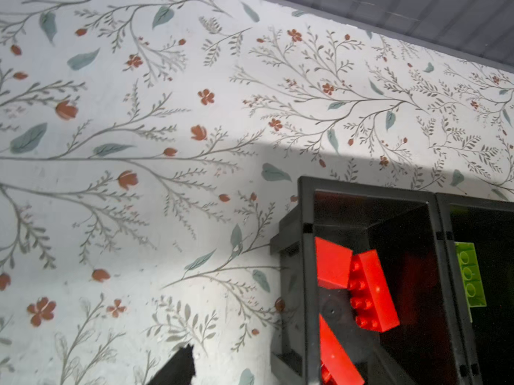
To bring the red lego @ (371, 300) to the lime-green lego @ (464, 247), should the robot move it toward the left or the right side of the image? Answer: Right
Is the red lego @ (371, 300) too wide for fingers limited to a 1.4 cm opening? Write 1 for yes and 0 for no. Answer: 1
